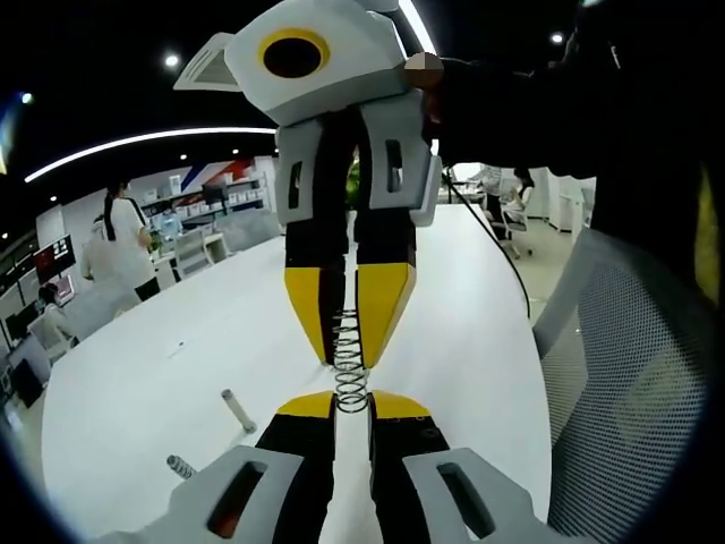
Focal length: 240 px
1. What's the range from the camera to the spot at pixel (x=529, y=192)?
233.9 cm
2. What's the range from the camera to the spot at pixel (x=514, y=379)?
20.9 cm
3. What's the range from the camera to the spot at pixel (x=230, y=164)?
512.7 cm
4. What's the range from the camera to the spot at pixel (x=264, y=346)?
35.2 cm
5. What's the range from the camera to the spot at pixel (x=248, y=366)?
30.7 cm
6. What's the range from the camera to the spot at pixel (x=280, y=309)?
46.7 cm
